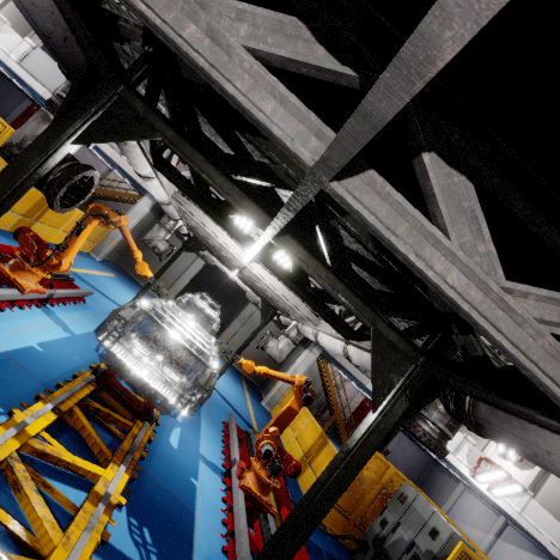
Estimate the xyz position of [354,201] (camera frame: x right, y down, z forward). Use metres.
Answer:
(0.34, -0.37, 1.77)

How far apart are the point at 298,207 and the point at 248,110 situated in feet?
2.48

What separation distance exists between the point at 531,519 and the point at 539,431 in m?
22.8

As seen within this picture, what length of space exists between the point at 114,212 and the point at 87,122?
3.96m

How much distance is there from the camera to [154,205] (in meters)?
18.9

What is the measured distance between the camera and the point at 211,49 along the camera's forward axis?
1725 millimetres

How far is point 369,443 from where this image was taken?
11.7ft

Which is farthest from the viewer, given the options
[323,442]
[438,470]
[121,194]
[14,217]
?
[438,470]

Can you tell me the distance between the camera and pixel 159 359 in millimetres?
8931

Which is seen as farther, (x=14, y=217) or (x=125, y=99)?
(x=14, y=217)

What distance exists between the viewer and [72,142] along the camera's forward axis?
3.30 meters

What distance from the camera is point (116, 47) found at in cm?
2131

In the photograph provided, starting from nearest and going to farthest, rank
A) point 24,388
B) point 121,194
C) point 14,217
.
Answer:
point 24,388 < point 14,217 < point 121,194

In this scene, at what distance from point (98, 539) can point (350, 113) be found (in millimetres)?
4329

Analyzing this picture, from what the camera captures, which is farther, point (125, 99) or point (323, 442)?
point (323, 442)

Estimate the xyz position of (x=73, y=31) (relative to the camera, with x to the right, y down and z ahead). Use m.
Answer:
(-1.56, -1.88, 2.76)

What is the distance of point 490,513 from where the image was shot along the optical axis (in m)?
25.2

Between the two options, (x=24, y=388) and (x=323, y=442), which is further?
(x=323, y=442)

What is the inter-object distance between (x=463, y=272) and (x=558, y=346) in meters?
0.58

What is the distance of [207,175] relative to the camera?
3.68 metres

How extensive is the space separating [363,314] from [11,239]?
1012 centimetres

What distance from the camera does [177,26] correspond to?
1.70m

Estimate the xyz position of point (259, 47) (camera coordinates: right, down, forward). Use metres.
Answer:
(-0.10, -1.08, 1.72)
